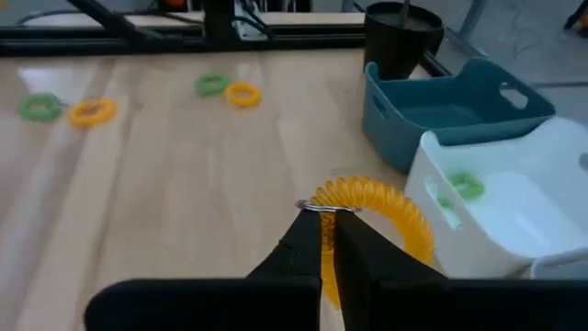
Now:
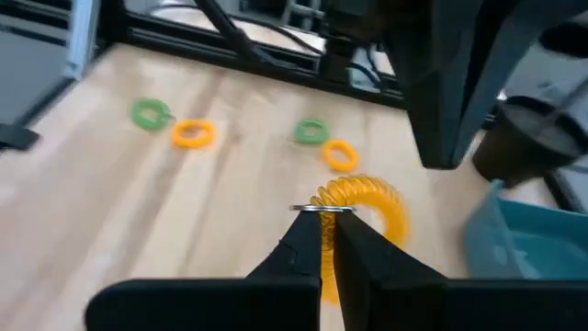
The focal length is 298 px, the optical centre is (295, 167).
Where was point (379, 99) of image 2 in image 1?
[271, 45]
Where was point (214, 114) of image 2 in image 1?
[111, 92]
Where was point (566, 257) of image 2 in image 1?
[451, 118]
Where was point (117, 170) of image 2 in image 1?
[16, 159]
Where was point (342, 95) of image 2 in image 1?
[235, 51]
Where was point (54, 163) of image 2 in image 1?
out of view
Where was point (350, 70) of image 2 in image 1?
[235, 25]
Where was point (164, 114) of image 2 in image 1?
[57, 104]
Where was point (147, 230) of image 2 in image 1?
[62, 197]
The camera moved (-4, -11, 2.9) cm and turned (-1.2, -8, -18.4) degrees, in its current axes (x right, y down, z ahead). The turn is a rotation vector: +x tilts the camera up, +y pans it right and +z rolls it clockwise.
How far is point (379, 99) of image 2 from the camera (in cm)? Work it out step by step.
Match in image 1: (271, 45)
Lens distortion: small
Corrected for the turn = (271, 45) rotated by (1.2, 8, 18.4) degrees = (353, 42)
Parallax in y = 42 - 99 = -57 px
Pixels from centre = 42 - 167 = -125 px
Depth = (focal length × move down - pixels from centre × move ahead) / parallax = (298 × (-11) - (-125) × 2.9) / (-57) = (-3278 - (-362.5)) / (-57) = -2915.5 / (-57) = 51.1 cm
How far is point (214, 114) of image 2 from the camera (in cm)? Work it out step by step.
Match in image 1: (111, 92)
Lens distortion: small
Corrected for the turn = (111, 92) rotated by (1.2, 8, 18.4) degrees = (194, 46)
Parallax in y = 46 - 114 = -68 px
Pixels from centre = 46 - 167 = -121 px
Depth = (focal length × move down - pixels from centre × move ahead) / parallax = (298 × (-11) - (-121) × 2.9) / (-68) = (-3278 - (-350.9)) / (-68) = -2927.1 / (-68) = 43.0 cm
